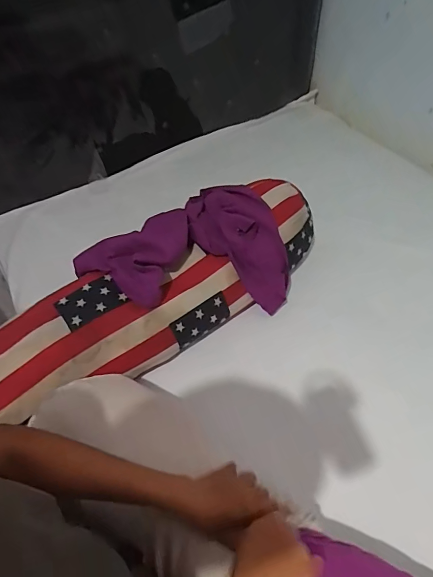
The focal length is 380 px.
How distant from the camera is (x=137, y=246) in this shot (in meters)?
0.750

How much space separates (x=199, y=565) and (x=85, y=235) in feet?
3.268

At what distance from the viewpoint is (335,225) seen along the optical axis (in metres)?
1.036

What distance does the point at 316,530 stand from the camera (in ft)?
1.648

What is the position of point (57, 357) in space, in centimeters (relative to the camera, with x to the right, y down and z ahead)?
(-28.1, 12.1, 67.0)

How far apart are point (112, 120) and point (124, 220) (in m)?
0.296

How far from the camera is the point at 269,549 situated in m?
0.403

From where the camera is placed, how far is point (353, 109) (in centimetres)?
123.7

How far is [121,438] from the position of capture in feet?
1.806

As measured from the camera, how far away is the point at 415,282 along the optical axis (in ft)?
3.044

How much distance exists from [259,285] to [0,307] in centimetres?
100.2

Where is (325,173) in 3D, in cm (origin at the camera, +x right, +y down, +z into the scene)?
(35.7, -37.8, 124.3)

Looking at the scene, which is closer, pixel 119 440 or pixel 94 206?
pixel 119 440

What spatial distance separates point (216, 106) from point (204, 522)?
1108 mm

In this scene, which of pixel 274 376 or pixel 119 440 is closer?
pixel 119 440

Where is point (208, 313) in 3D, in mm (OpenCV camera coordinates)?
(-15, 51, 775)

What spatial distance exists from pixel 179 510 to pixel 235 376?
0.352 m

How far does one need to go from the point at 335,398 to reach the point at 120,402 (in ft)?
1.359

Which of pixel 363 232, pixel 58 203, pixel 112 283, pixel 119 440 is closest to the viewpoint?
pixel 119 440

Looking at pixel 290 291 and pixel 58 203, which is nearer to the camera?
pixel 290 291

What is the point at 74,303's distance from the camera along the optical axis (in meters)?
0.706

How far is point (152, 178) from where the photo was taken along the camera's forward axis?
45.99 inches

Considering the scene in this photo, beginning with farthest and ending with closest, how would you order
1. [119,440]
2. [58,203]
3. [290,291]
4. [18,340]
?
[58,203]
[290,291]
[18,340]
[119,440]
